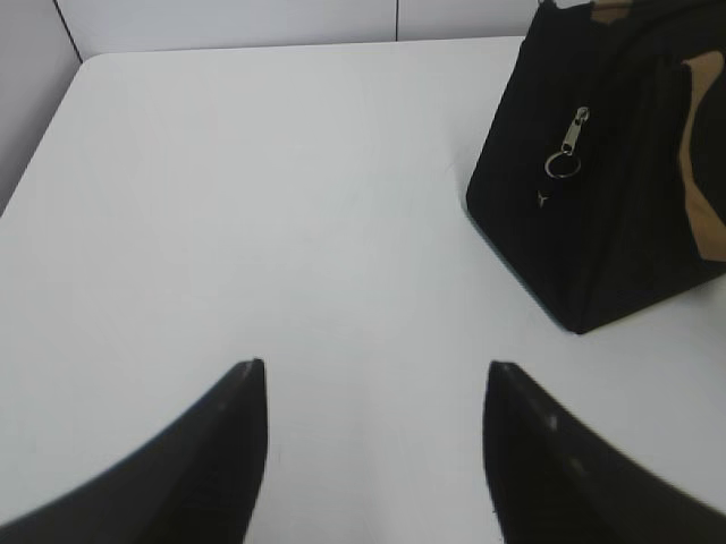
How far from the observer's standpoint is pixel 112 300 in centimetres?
43.9

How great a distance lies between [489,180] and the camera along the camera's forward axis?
17.95 inches

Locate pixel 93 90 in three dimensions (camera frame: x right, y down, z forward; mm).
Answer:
(-305, -185, 637)

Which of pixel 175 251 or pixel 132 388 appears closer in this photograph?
pixel 132 388

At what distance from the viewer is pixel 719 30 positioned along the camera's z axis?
0.306m

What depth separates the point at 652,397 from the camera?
377 mm

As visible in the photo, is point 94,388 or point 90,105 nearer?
point 94,388

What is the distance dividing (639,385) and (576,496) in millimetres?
356

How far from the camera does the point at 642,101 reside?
309 mm

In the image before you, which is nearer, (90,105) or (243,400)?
(243,400)

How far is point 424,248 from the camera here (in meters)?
0.475

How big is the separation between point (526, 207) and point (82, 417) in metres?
0.345

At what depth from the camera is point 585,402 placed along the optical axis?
37.7cm

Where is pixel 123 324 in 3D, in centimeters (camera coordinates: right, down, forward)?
(-18.1, 5.4, 42.3)

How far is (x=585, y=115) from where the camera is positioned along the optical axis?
34.4cm

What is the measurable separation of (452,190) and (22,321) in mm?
370

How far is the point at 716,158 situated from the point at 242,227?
1.157ft
